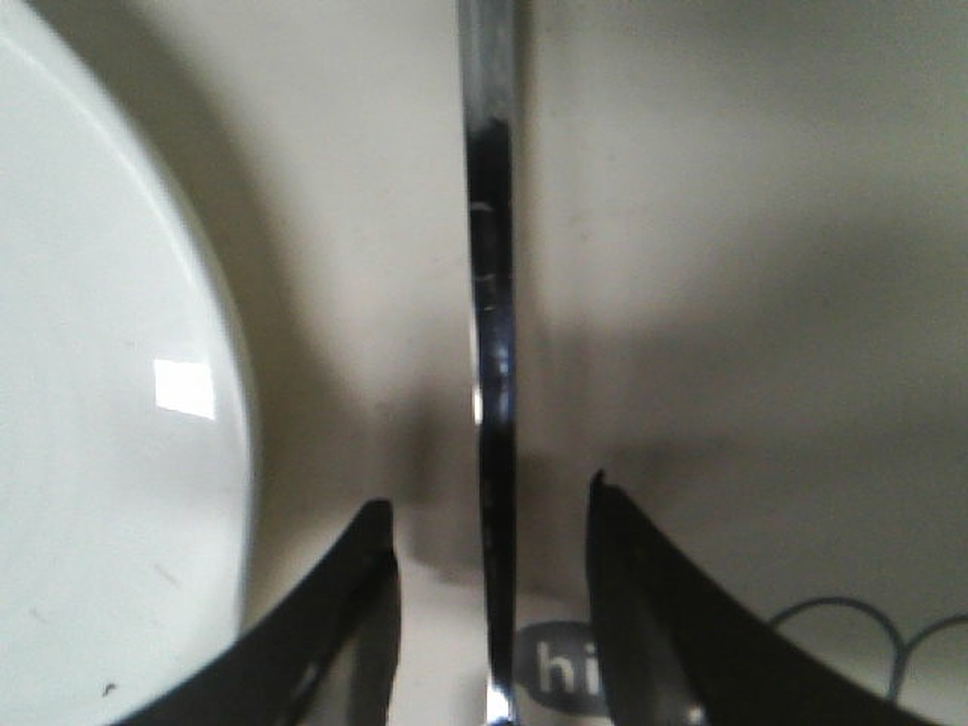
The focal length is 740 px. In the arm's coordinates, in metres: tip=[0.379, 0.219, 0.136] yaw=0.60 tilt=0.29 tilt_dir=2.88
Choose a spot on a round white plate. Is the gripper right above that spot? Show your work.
Round white plate: pixel (126, 437)
Where the gripper would land: (512, 517)
Error right in the image ≈ -0.071 m
Error up in the image ≈ 0.013 m
Image right, in the arm's axes = (cos(yaw), sin(yaw)) = (cos(0.60), sin(0.60)) = (0.825, 0.565)
Image up, in the arm's axes = (-sin(yaw), cos(yaw)) = (-0.565, 0.825)
Move = error right × image right + error up × image up = -0.071 × (0.825, 0.565) + 0.013 × (-0.565, 0.825) = (-0.066, -0.029) m
New position = tip + move = (0.379, 0.219) + (-0.066, -0.029) = (0.313, 0.190) m
Distance to move = √((-0.066)² + (-0.029)²) = 0.072 m
Lined up (within 0.02 m)? 0.072 ≥ 0.02, so no
